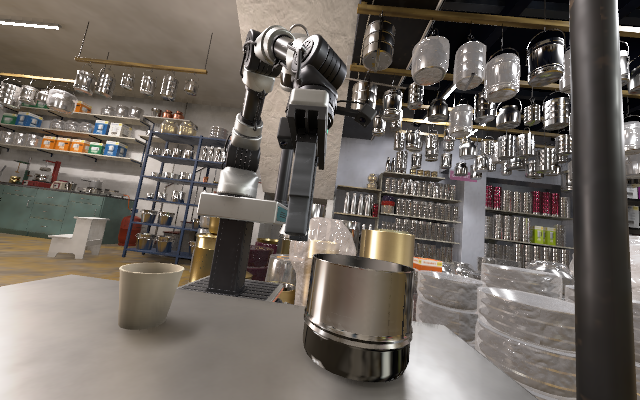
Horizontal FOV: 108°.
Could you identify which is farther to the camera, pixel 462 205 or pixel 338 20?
pixel 462 205

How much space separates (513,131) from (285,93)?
289.9 cm

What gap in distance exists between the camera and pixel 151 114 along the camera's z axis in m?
4.878

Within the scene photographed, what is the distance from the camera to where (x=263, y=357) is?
0.642ft

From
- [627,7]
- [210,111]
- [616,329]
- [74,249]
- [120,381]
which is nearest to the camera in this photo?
[120,381]

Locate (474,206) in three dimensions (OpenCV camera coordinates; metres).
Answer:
(2.292, 0.096, 3.456)

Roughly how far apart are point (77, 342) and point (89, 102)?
7043mm

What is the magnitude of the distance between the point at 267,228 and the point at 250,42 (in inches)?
149.45

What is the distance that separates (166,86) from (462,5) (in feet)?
10.371

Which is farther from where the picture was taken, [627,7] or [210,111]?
[210,111]

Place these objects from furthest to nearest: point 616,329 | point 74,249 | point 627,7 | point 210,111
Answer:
1. point 210,111
2. point 74,249
3. point 627,7
4. point 616,329

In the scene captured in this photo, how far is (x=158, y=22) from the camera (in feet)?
9.496

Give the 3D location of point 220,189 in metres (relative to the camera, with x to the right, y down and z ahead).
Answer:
(-0.343, -0.036, 0.804)

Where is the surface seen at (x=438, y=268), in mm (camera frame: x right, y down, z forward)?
(1065, 616, 2094)

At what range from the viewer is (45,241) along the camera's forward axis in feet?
12.099

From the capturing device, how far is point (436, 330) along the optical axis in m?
0.306

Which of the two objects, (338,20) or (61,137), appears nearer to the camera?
(338,20)

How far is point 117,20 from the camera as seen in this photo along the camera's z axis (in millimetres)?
2942

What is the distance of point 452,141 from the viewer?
2.659 meters

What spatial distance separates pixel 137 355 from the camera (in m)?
0.178

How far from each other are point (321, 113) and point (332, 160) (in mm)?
2855

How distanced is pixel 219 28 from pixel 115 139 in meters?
3.501

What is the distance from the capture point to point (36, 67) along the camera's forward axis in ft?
13.956
